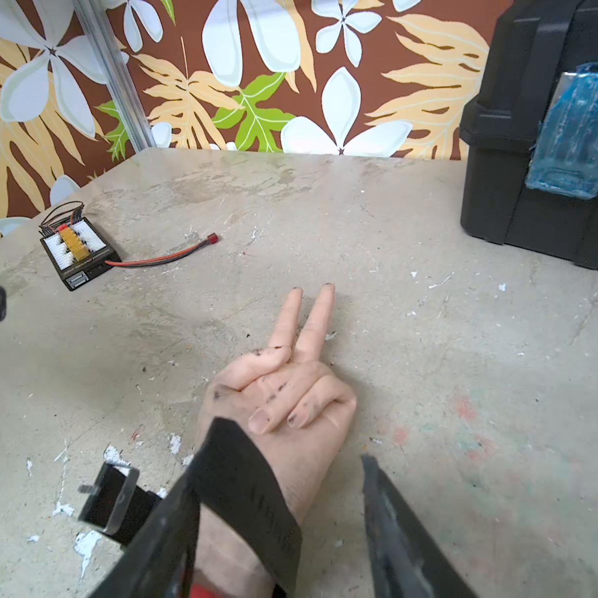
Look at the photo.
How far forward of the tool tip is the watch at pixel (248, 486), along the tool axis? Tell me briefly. That'd be 0.007 m.
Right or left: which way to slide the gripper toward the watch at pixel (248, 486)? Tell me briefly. My answer: left.
